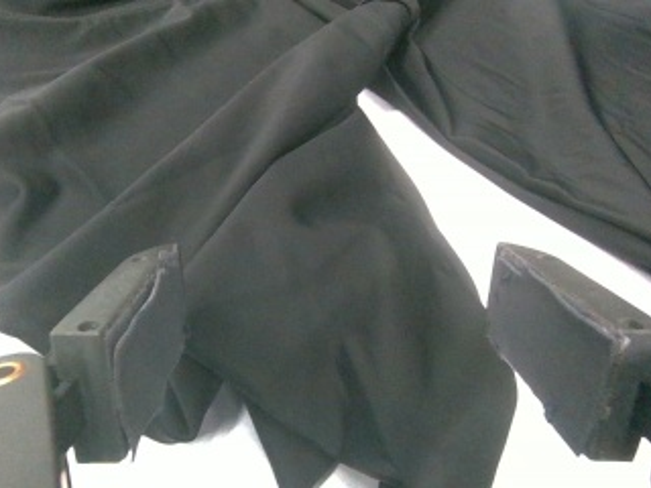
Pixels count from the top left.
closer: point (505, 460) or the shorts at (289, 222): Point (505, 460).
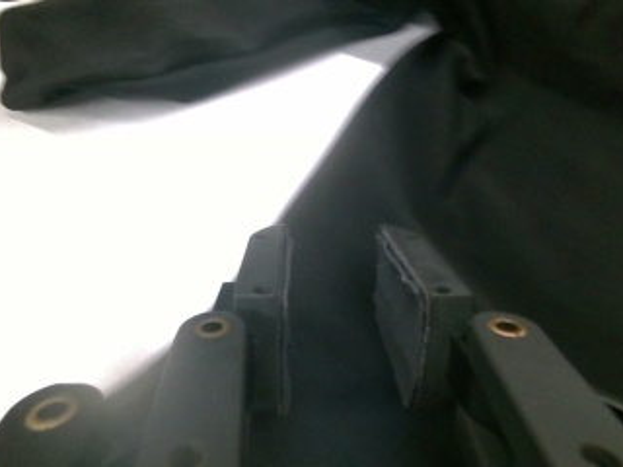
closer: the cloth at (544, 195) or point (365, 39): The cloth at (544, 195).
